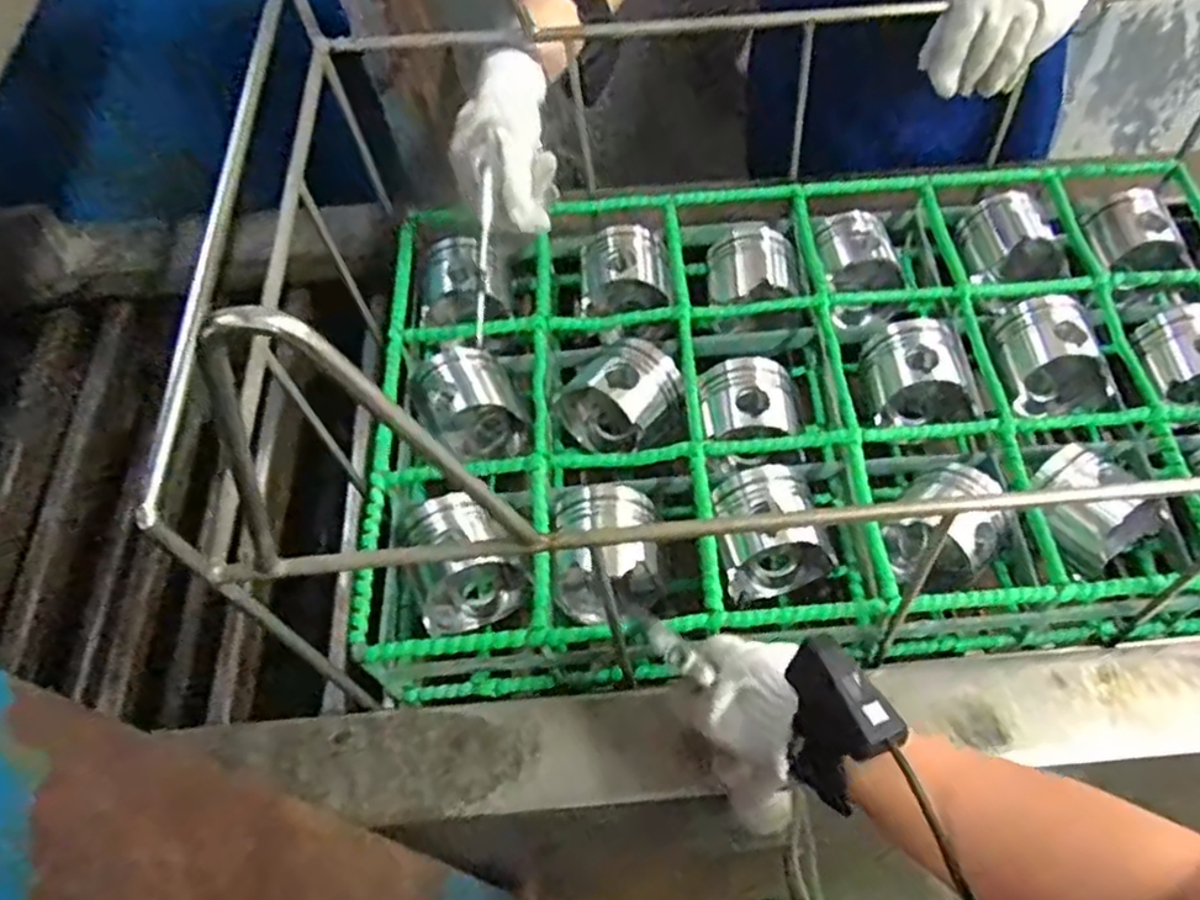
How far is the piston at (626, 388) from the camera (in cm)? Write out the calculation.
Edges: (556, 397), (683, 396)
Real size ≈ 11.7 cm
Apparent size = √((683 - 556)² + (397 - 396)²) = 127 px
Focal length ≈ 800 px
Depth = focal length · real size / apparent size = 800 · 11.7 / 127 = 73.7 cm
